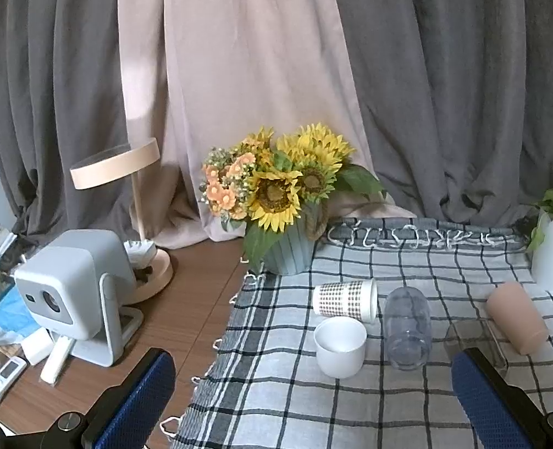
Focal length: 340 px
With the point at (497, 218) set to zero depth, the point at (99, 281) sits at -17.7 centimetres.
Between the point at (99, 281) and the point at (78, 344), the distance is 16.2 centimetres.
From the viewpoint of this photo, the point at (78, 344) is 49.7 centimetres away.
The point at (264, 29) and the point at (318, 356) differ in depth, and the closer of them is the point at (318, 356).
